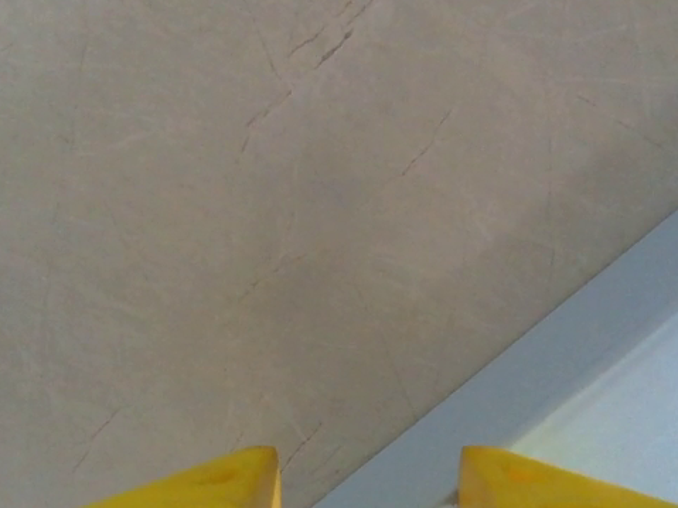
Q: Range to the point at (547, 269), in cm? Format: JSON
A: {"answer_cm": 11.9}
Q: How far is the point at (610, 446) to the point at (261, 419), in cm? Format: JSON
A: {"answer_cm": 7.5}
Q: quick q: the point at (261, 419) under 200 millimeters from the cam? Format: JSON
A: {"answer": true}
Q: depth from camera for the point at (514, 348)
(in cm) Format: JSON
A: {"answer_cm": 11.9}
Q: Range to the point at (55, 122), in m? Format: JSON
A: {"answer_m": 0.109}
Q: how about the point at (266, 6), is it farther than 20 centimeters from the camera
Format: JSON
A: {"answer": false}
